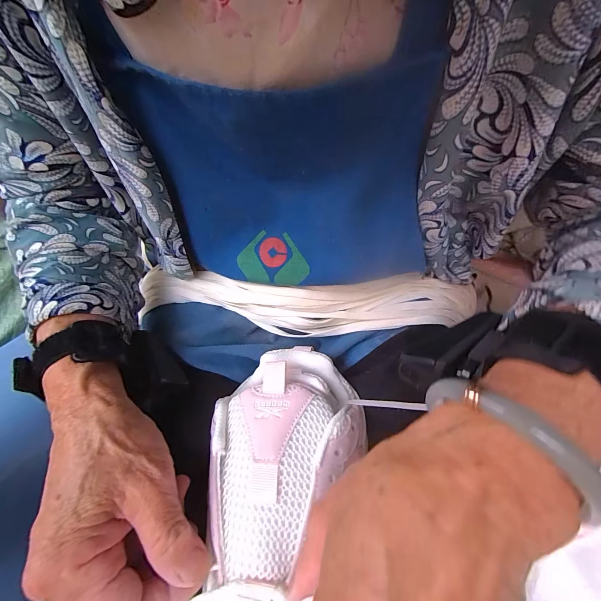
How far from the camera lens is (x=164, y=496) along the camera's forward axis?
15.5 cm

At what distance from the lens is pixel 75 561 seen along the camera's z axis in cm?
13.1

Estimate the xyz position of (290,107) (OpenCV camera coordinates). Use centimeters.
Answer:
(-0.5, -11.1, 17.2)

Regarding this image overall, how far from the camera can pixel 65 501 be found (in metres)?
0.14

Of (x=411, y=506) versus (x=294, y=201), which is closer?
(x=411, y=506)

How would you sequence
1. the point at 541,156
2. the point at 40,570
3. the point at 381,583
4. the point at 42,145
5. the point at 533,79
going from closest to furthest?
the point at 381,583 < the point at 40,570 < the point at 533,79 < the point at 541,156 < the point at 42,145

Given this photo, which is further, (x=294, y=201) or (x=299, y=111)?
(x=294, y=201)

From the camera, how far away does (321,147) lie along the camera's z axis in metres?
0.19

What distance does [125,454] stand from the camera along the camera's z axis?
156mm

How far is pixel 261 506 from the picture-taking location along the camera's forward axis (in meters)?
0.17

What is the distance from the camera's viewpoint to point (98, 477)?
146 millimetres

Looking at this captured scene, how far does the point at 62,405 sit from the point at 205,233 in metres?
0.15

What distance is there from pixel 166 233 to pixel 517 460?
0.25 meters

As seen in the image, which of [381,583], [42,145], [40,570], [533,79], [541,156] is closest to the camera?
[381,583]

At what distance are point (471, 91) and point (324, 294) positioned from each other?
17.8 centimetres

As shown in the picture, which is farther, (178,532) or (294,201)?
(294,201)

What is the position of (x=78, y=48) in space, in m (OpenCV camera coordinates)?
(-0.111, -0.126, 0.150)

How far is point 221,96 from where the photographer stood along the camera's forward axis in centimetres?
16.4

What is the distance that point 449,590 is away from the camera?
0.09 metres

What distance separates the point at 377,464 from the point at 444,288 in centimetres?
22.0

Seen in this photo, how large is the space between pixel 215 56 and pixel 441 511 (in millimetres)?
217

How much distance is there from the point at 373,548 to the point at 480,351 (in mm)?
111

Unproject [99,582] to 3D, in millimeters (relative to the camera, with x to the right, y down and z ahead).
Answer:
(-89, 125, 132)
